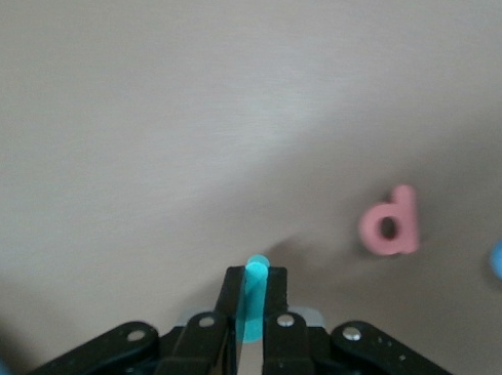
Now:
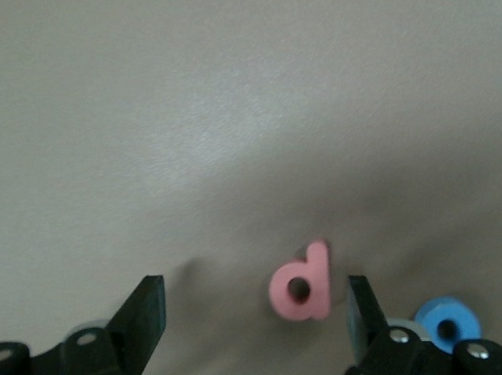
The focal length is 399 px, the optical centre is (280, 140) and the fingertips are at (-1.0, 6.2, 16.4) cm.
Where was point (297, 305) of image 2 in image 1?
[387, 242]
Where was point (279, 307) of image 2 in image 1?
[370, 244]
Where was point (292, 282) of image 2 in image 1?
[382, 221]
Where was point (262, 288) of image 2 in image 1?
[353, 228]
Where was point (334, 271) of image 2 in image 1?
[420, 210]
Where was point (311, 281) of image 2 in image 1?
[400, 219]
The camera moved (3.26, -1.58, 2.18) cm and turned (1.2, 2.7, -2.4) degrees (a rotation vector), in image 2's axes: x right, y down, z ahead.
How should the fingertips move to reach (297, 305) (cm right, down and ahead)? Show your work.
Same point in image 1: (387, 242)
Lens distortion: small
With the camera's turn undone = (387, 242) rotated by (-1.2, -2.7, 2.4) degrees = (363, 254)
Shift in x = 363 - 297 = 66 px
Pixels from centre = 363 - 280 = 83 px
Depth = (focal length * move right - pixels from centre * move ahead) / shift = (399 * 3.26 - 83 * 2.18) / 66 = (1300.74 - 180.94) / 66 = 1119.8 / 66 = 17.0 cm
Right of the camera = (x - centre x) * depth / focal length = (297 - 280) * 17.0 / 399 = 0.7 cm
Down from the camera = (y - centre y) * depth / focal length = (305 - 140) * 17.0 / 399 = 7.0 cm
From the fingertips = (right, down, depth) - fingertips = (0.7, 7.0, 17.0) - (-1.0, 6.2, 16.4) = (1.7, 0.8, 0.6) cm
Between the fingers? maybe
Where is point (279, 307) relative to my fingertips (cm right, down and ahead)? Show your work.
Same point in image 1: (370, 244)
Lens distortion: small
With the camera's turn undone = (370, 244) rotated by (-1.2, -2.7, 2.4) degrees = (346, 255)
Shift in x = 346 - 279 = 67 px
Pixels from centre = 346 - 280 = 66 px
Depth = (focal length * move right - pixels from centre * move ahead) / shift = (399 * 3.26 - 66 * 2.18) / 67 = (1300.74 - 143.88) / 67 = 1156.86 / 67 = 17.3 cm
Right of the camera = (x - centre x) * depth / focal length = (279 - 280) * 17.3 / 399 = 0.0 cm
Down from the camera = (y - centre y) * depth / focal length = (307 - 140) * 17.3 / 399 = 7.2 cm
From the fingertips = (right, down, depth) - fingertips = (0.0, 7.2, 17.3) - (-1.0, 6.2, 16.4) = (1.0, 1.0, 0.9) cm
Between the fingers? maybe
